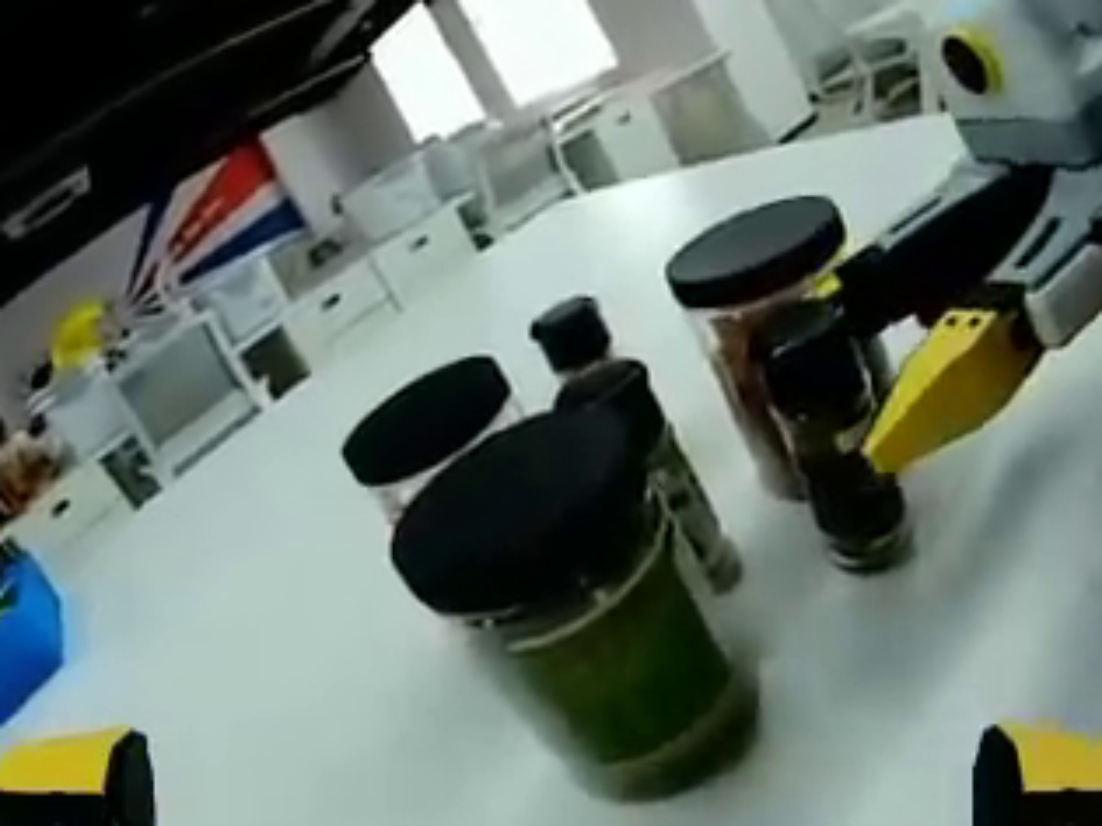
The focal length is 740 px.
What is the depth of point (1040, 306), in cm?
17.2
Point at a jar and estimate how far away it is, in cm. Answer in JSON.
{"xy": [540, 547], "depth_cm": 19.2}
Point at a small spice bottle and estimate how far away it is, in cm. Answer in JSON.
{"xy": [809, 355], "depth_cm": 24.2}
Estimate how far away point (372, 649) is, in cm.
40.8
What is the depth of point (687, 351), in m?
0.553
